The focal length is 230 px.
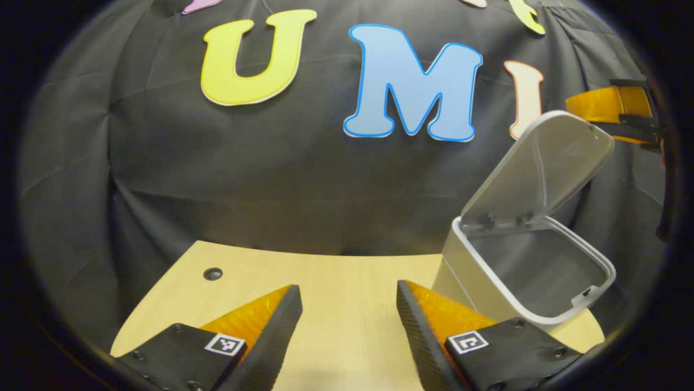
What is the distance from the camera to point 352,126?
18.28 inches

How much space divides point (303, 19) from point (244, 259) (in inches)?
29.85

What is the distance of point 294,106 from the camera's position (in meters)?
0.450

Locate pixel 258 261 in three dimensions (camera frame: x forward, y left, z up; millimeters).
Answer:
(581, 253, -220)

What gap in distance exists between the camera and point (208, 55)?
1.261ft

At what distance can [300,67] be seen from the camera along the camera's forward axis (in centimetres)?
41.7

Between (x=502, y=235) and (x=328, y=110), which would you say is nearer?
(x=502, y=235)

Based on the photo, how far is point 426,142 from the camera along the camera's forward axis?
48.1cm

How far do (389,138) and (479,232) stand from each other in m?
0.321

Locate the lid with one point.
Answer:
(538, 165)

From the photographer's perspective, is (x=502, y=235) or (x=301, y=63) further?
(x=301, y=63)

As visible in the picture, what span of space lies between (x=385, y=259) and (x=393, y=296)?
0.152 m

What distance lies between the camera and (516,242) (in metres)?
0.240

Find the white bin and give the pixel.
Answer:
(524, 277)

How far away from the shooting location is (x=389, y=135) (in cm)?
47.5

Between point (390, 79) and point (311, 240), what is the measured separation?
491 millimetres

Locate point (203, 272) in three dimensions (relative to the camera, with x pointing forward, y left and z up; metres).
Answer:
(0.499, 0.401, -0.251)

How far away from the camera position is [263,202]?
1.766 feet

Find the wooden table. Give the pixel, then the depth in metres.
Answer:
(347, 280), 0.539 metres

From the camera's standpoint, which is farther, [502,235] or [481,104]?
[481,104]
